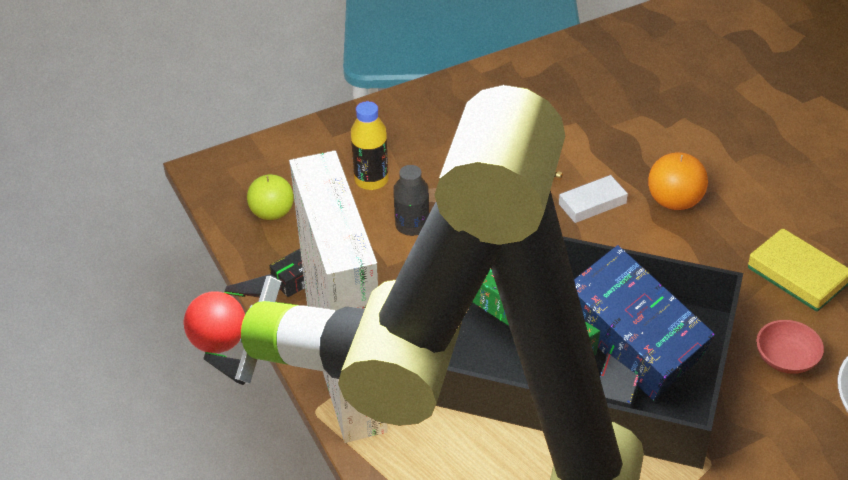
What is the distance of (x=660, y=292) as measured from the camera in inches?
65.36

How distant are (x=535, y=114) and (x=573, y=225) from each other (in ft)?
2.58

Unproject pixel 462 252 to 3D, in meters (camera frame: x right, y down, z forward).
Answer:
(0.033, 0.011, 1.144)

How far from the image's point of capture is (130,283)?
2.70 m

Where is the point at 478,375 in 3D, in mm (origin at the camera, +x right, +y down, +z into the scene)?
(65, 162, 1613)

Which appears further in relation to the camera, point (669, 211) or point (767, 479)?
point (669, 211)

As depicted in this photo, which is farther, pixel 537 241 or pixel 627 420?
pixel 627 420

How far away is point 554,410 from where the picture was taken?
4.249 ft

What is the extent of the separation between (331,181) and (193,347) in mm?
1140

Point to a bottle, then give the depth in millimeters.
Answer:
(369, 148), 1901 millimeters

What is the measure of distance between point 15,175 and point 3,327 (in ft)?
1.46

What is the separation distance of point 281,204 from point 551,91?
49.2 centimetres

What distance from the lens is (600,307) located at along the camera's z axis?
5.387 ft

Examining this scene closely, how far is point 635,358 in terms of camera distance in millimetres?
1628

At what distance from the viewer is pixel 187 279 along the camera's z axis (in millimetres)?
2708

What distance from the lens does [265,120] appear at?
10.014 feet

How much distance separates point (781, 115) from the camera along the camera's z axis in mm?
2056

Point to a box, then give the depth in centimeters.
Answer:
(593, 198), 190.6 centimeters
